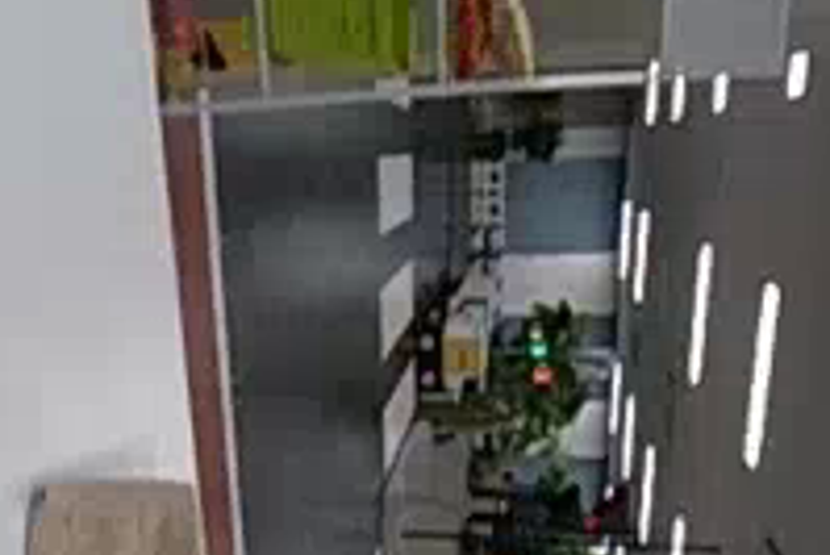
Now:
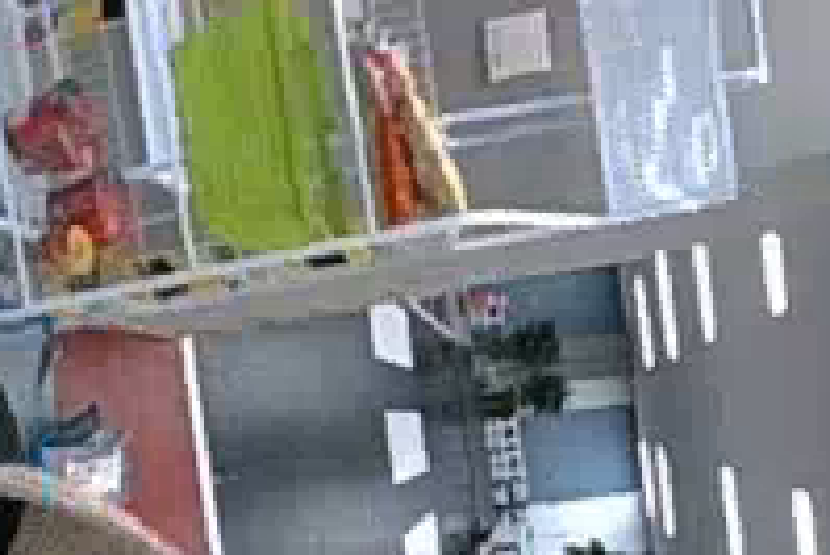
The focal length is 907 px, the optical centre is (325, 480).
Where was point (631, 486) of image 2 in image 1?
[608, 245]
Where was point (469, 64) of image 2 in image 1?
out of view
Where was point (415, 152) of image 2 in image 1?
[492, 5]
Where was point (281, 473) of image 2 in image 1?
[278, 224]
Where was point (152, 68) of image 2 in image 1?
out of view
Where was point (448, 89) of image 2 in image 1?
out of view
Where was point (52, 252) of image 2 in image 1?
hidden
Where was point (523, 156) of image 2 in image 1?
out of view
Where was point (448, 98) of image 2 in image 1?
out of view
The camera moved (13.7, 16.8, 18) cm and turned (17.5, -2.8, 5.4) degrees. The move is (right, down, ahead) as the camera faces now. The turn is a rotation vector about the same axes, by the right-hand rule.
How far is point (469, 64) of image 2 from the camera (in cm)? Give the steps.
Match in image 1: out of view, so can't triangulate
Depth by eye ~ 190.0 cm
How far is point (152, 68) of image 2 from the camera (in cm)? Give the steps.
Match in image 1: out of view, so can't triangulate
Depth by eye ~ 172.2 cm
